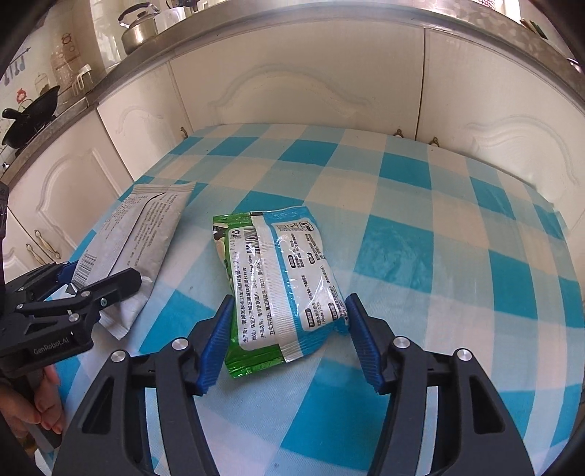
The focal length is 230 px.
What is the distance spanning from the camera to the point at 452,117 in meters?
0.202

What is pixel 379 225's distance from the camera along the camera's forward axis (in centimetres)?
16.3

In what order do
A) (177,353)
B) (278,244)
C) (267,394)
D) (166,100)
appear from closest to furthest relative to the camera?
(177,353) → (267,394) → (278,244) → (166,100)

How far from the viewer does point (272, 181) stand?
0.213 meters

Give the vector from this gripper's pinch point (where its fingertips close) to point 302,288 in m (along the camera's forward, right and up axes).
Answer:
(-0.018, 0.004, 0.014)

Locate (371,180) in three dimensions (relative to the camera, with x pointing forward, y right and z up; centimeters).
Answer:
(20.0, 7.4, 5.9)

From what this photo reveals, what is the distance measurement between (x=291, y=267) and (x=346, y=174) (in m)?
0.131

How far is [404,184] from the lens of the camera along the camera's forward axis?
19.3 cm

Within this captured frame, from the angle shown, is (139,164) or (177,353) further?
(139,164)

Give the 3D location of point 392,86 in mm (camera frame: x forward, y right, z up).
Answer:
(211, 122, 194)

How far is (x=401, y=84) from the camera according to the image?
203mm

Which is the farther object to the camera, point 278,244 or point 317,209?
point 317,209

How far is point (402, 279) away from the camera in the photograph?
13.3 cm

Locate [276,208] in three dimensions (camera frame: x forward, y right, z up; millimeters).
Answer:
(188, -14, 29)

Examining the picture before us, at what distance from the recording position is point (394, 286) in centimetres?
13.1

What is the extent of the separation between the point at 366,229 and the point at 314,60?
9.12 inches

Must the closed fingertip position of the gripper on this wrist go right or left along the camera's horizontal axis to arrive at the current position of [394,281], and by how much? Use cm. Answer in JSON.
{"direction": "right", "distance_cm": 6.4}

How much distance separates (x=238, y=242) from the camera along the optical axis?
0.138m

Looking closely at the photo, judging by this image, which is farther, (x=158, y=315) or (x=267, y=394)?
(x=158, y=315)

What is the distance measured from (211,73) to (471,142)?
402 millimetres

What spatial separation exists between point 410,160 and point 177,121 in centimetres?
43.1

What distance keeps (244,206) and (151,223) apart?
8.3 cm

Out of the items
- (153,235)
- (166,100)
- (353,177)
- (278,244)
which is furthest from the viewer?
(166,100)

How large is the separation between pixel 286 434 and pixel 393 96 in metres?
0.338

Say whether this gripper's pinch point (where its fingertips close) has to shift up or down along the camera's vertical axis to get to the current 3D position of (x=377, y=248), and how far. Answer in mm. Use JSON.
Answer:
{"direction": "up", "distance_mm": 32}

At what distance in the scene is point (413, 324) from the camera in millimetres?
113

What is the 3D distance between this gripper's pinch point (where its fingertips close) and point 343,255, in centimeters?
4.8
